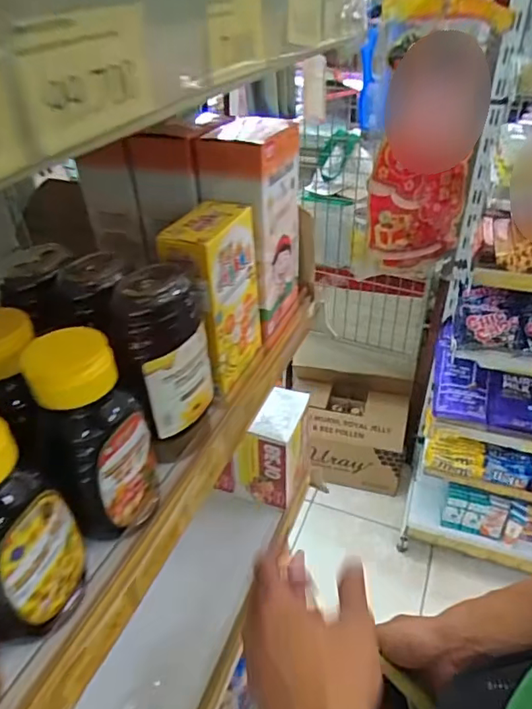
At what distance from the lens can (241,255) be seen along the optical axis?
350mm

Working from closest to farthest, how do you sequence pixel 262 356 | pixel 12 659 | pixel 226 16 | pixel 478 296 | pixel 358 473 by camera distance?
pixel 226 16 → pixel 12 659 → pixel 262 356 → pixel 478 296 → pixel 358 473

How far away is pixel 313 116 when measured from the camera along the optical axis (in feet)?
4.11

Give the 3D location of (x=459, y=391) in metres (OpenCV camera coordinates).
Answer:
(0.499, 0.095, 1.330)

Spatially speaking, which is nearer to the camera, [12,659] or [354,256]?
[12,659]

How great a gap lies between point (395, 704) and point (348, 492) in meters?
1.24

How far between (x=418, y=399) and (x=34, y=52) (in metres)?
1.82

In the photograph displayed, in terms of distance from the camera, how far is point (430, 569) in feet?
5.11

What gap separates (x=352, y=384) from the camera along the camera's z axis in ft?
6.43

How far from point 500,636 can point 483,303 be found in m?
0.87

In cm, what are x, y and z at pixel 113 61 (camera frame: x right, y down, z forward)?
(-4.2, -8.1, 14.2)

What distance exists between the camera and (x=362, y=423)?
67.73 inches

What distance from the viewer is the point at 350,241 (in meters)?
1.60

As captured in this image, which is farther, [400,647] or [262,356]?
[400,647]

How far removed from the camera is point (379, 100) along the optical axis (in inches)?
53.18

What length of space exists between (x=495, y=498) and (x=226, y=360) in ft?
4.42

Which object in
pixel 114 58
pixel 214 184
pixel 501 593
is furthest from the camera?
pixel 501 593

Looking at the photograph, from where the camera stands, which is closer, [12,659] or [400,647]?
[12,659]

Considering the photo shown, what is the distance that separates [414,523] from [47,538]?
1499 millimetres

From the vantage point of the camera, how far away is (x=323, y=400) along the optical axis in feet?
6.46

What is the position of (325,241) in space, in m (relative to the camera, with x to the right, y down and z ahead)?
(0.181, -0.346, 1.580)

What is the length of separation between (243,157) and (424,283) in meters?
1.29

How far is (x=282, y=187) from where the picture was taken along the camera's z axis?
379 mm
